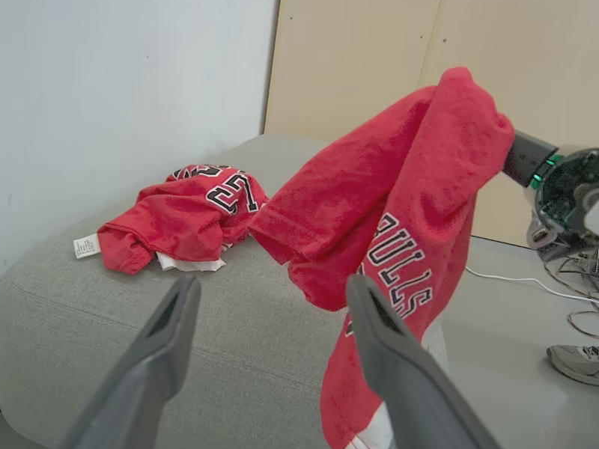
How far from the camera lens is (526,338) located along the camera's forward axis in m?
1.042

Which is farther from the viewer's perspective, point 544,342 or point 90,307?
point 544,342

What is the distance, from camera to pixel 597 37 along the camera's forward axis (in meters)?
1.341

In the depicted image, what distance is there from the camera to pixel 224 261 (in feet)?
1.454

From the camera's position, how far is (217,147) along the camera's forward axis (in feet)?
4.049

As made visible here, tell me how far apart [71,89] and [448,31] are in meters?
1.308

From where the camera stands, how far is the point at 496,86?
1436 millimetres

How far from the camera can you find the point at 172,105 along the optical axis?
2.958 ft

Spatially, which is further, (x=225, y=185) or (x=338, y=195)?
(x=225, y=185)

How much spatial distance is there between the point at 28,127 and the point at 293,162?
1.726 ft

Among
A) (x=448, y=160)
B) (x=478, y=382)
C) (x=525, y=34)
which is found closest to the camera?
(x=448, y=160)

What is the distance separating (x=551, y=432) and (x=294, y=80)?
1402 mm

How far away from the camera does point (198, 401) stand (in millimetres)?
340

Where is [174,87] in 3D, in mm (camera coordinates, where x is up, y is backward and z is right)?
(335, -891, -306)

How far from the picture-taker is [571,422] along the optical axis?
2.571 ft

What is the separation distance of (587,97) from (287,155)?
3.951 feet

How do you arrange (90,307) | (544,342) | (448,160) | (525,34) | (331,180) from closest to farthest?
(448,160) < (331,180) < (90,307) < (544,342) < (525,34)

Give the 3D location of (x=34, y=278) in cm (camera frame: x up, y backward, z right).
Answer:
(-6.1, -39.2, -31.1)

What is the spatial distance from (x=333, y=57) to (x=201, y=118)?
2.233 feet

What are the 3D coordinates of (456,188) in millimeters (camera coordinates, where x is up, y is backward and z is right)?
(18, -198, 80)

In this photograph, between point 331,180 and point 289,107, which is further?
point 289,107

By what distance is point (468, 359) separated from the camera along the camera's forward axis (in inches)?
36.54

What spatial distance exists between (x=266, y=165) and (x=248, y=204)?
1.304ft
